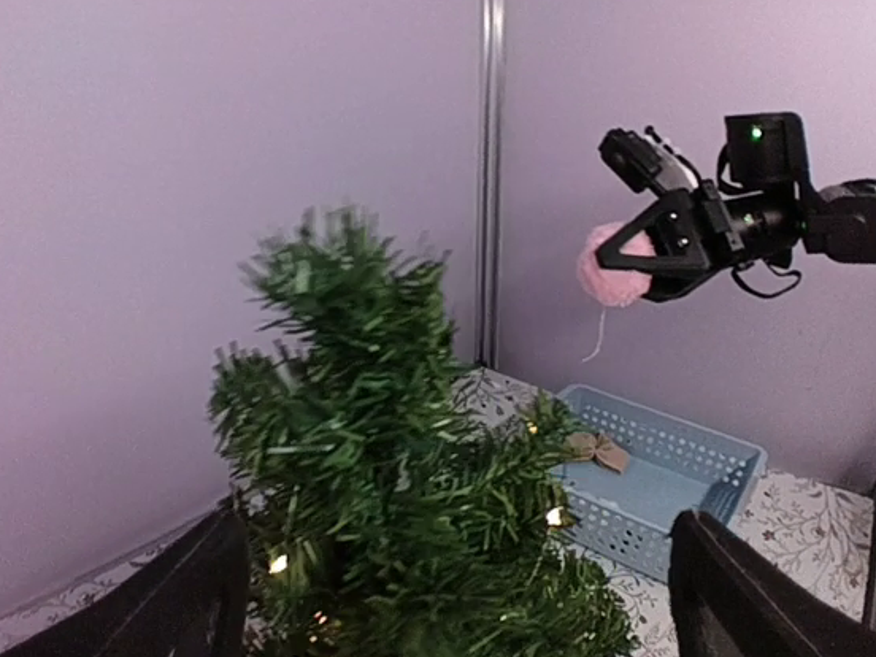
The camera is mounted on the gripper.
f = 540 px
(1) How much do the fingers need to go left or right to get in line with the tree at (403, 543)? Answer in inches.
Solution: 0.8 left
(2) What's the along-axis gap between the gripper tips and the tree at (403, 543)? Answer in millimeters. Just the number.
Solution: 60
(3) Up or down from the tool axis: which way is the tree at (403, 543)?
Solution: down
